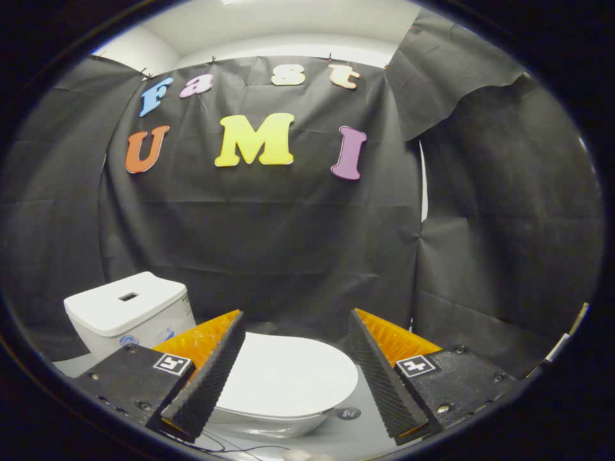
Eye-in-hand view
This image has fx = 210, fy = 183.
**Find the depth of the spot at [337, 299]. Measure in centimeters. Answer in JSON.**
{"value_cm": 108.3}

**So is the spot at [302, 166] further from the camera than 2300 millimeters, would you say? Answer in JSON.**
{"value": false}

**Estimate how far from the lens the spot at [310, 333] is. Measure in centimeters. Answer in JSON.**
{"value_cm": 110.8}

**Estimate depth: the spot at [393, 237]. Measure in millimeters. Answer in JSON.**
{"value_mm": 987}

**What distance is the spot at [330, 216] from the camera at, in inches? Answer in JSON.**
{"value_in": 40.4}

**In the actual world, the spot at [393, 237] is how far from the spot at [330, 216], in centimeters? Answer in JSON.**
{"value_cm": 34.2}

